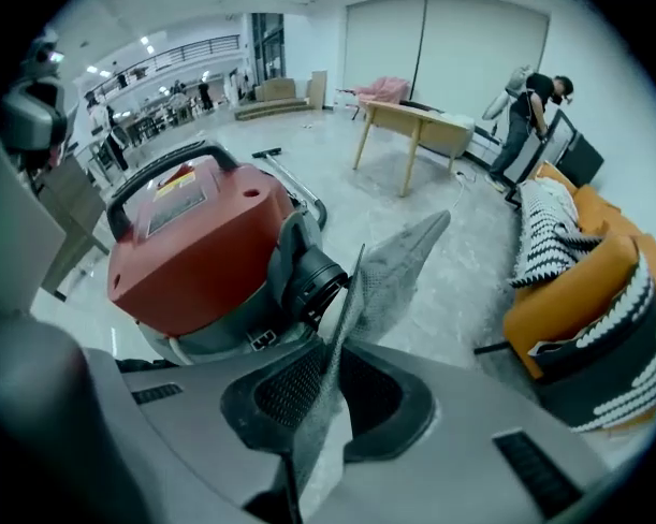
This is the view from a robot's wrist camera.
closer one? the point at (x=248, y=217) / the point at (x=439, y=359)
The point at (x=248, y=217)

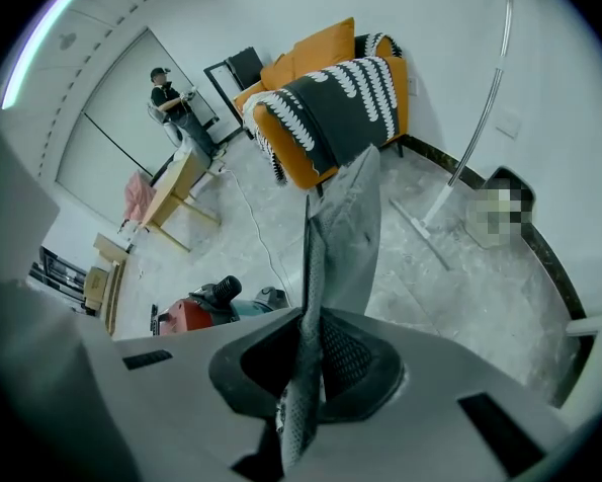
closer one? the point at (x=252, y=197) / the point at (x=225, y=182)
The point at (x=252, y=197)

